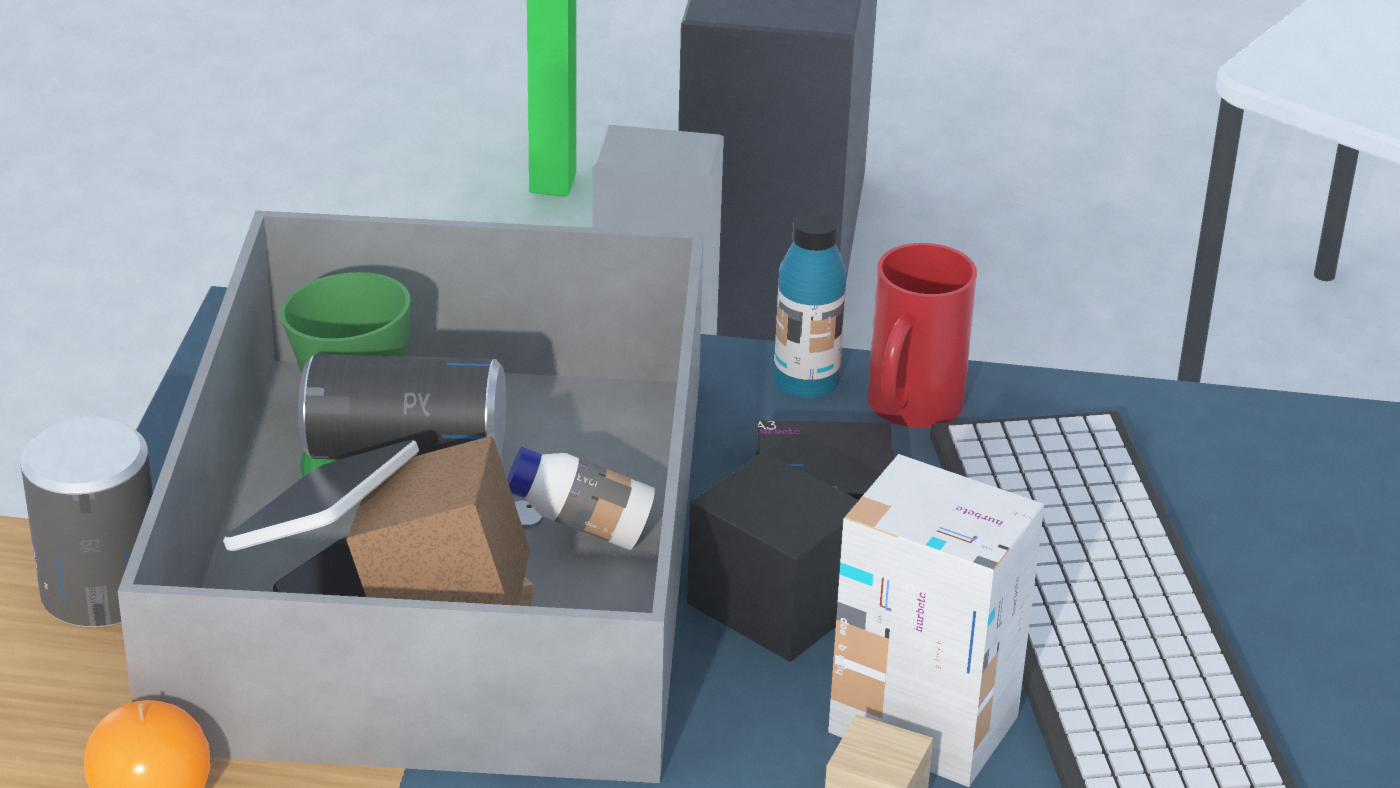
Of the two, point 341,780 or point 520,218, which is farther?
point 520,218

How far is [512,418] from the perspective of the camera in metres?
1.830

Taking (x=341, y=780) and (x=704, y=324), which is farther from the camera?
(x=704, y=324)

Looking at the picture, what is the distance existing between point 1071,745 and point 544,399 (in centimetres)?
47.2

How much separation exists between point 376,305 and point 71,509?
11.09 inches

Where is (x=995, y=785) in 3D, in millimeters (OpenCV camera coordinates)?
(169, 224, 1558)

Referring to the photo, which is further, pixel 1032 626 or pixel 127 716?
pixel 1032 626

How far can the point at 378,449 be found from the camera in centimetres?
163.7

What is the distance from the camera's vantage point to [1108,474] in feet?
5.822

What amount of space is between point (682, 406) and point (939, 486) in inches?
7.68

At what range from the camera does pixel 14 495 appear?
3.152 m

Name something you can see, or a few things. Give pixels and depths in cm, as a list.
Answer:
- can [398,403]: 167.7 cm

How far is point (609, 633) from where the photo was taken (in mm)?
1488

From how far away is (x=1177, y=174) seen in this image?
381.7cm

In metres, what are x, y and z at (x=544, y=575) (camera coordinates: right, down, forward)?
(-0.097, 0.113, 1.695)

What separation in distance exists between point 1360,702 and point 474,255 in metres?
0.642

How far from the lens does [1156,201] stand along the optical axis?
12.322 ft

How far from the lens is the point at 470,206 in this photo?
3.699 m
